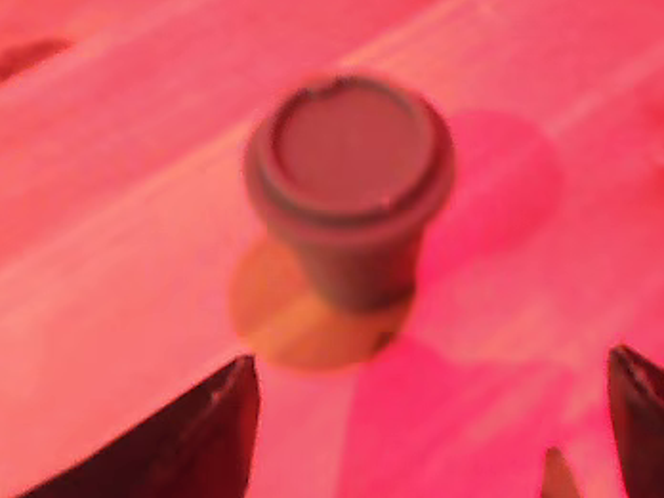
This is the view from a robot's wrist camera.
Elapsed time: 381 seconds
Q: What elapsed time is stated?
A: 381 seconds
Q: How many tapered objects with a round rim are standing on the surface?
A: There is one such object.
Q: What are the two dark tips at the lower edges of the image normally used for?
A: They are normally used for grasping and holding objects.
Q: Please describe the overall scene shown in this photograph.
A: A small, dark, tapered object with a wide round rim stands on a flat surface with faint diagonal streaks. Strong pink and red lighting colours the whole scene, and the object casts coloured shadows around it. Dark gripper fingertips are visible at the lower left and lower right edges.
Q: How far from the camera would you say the tiny dark brown coffee capsule at column 346, row 186 is?
A: about 5.4 inches
